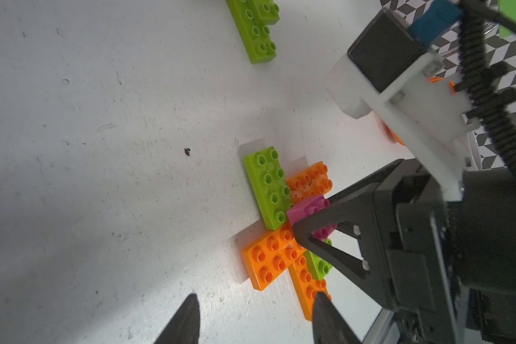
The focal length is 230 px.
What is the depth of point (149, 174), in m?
0.161
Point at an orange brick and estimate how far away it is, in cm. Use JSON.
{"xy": [274, 251], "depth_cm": 19.0}
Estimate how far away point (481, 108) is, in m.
0.103
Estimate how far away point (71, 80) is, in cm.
14.2
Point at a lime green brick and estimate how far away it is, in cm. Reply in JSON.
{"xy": [265, 171], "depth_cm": 20.3}
